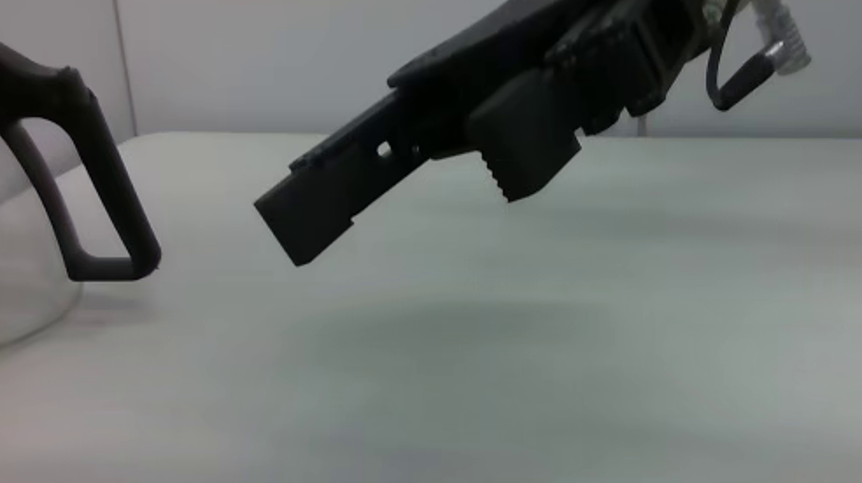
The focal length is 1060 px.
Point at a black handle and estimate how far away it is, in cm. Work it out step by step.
Position in the image: (14, 91)
Edges: (5, 45), (133, 280)
Span in pixels = √((133 - 5)² + (280 - 45)²) = 268 px
Actual span ≈ 10.9 cm
Depth = focal length × actual span / span in pixels = 1060 × 10.9 / 268 = 43.1 cm
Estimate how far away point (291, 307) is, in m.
0.487
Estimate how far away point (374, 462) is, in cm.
35.7
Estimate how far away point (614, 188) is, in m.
0.633
